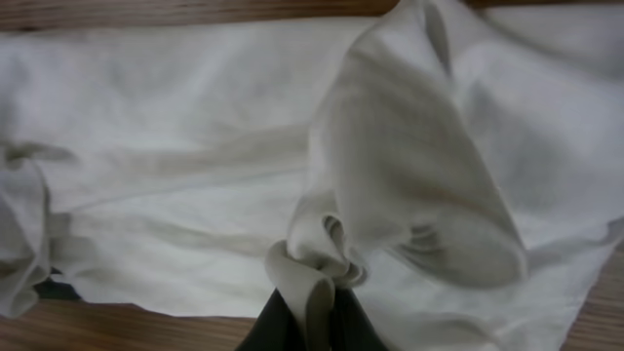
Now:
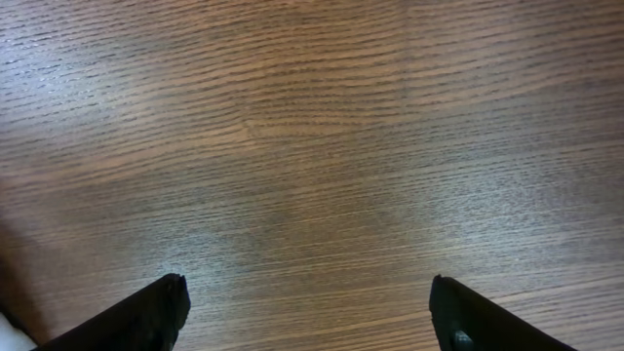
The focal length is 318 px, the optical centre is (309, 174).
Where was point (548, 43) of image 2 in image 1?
out of view
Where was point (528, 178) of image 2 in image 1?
out of view
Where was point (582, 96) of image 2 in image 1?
out of view
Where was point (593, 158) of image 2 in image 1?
out of view
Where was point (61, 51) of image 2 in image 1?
out of view
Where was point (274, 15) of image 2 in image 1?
out of view
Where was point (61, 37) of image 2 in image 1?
out of view
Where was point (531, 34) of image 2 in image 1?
out of view
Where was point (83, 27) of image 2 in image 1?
out of view
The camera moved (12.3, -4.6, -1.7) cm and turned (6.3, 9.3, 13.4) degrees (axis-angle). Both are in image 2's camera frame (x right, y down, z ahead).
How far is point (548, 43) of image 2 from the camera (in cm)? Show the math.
In image 1: out of view, so can't triangulate
Depth ~ 13.9 cm
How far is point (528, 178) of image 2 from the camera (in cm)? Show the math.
In image 1: out of view, so can't triangulate
Depth ~ 16.2 cm
